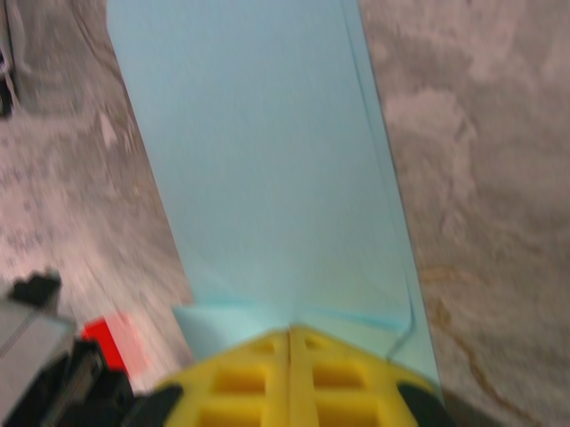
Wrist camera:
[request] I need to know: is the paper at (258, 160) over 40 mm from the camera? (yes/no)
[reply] yes
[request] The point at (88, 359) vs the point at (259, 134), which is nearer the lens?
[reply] the point at (259, 134)
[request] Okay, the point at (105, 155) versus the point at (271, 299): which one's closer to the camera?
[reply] the point at (271, 299)
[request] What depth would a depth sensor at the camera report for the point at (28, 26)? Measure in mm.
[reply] 245 mm
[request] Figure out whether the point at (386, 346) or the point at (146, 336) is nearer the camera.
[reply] the point at (386, 346)
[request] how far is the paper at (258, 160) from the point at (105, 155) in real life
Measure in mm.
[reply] 137 mm
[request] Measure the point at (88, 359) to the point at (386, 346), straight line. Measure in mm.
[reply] 141 mm
